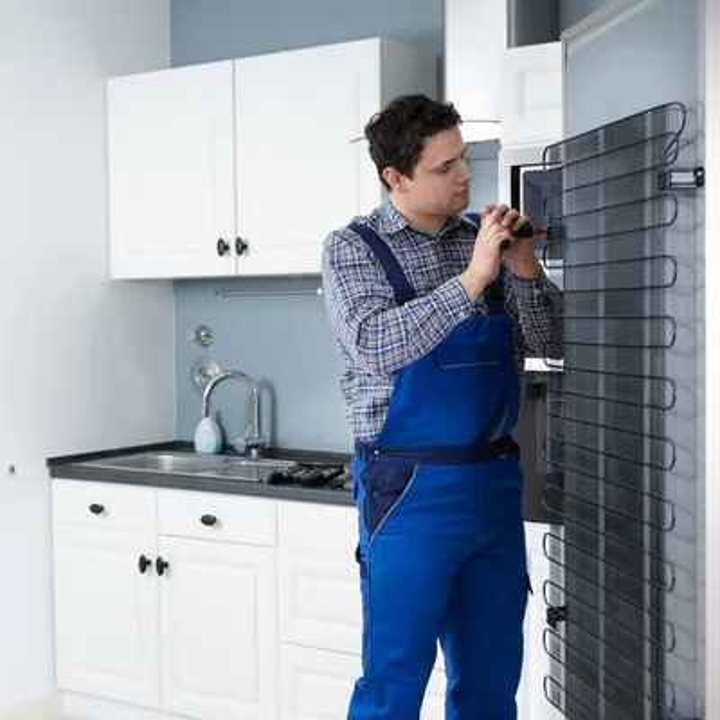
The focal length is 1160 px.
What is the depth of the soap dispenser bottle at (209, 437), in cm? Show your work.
Edge pixels: (208, 415), (208, 454)
Real size ~ 12.4 cm
Apparent size = 454 - 415 = 39 px
Distance = focal length * real size / apparent size = 1160 * 12.4 / 39 = 368.8 cm
